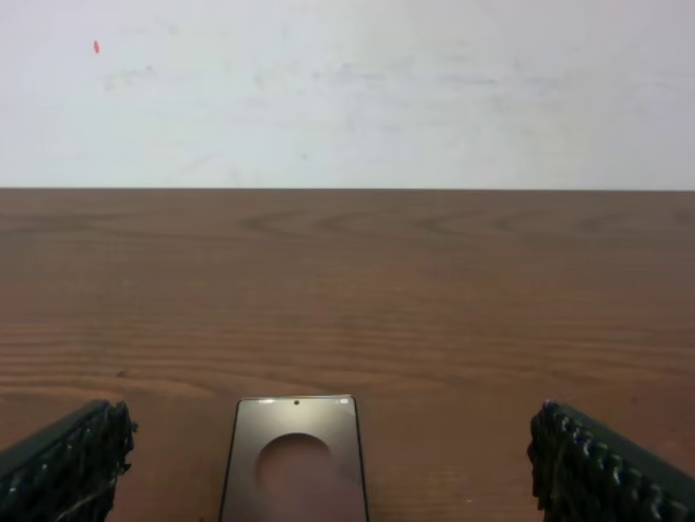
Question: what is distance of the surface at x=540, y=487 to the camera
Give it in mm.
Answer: 97 mm

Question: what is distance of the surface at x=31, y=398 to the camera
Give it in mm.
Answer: 299 mm

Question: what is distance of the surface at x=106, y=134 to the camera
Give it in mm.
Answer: 550 mm

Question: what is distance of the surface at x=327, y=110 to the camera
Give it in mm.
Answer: 568 mm

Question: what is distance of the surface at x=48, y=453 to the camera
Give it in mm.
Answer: 70 mm

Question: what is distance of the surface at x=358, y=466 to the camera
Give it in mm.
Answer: 265 mm

